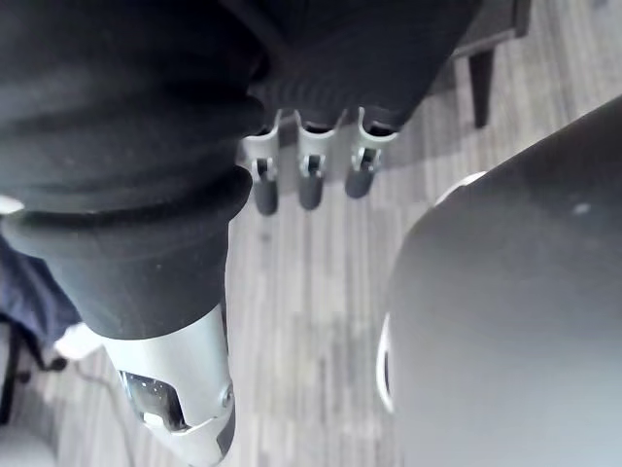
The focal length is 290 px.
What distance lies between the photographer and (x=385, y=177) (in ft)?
2.127

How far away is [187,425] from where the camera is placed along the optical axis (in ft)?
0.285

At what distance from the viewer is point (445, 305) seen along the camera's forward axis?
0.137 meters

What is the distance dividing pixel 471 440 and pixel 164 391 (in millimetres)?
129

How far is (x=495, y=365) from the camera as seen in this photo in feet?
0.384

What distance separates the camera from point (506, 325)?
0.115 meters

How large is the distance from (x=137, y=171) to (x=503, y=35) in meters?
0.442

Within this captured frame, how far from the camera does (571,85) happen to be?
0.500 m

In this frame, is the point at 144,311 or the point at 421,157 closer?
the point at 144,311

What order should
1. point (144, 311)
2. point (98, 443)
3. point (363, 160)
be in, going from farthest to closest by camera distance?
point (98, 443), point (363, 160), point (144, 311)

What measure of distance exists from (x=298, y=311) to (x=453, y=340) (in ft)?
1.853

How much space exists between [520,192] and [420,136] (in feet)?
1.880

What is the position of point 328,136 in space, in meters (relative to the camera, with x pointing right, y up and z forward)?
(0.010, 0.043, 0.117)

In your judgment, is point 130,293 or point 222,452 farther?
point 222,452

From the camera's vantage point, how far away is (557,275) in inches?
4.05

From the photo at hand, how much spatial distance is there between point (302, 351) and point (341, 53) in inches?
25.61

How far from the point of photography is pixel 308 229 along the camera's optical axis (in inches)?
28.54

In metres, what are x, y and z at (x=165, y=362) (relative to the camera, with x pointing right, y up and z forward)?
(-0.034, -0.029, 0.072)

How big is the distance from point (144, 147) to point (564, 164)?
13.7 cm

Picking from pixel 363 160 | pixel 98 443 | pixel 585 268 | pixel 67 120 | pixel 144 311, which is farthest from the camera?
pixel 98 443

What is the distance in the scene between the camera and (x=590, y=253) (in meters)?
0.096

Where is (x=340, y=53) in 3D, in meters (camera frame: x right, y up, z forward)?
(0.008, 0.040, 0.062)

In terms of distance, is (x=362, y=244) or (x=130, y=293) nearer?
(x=130, y=293)
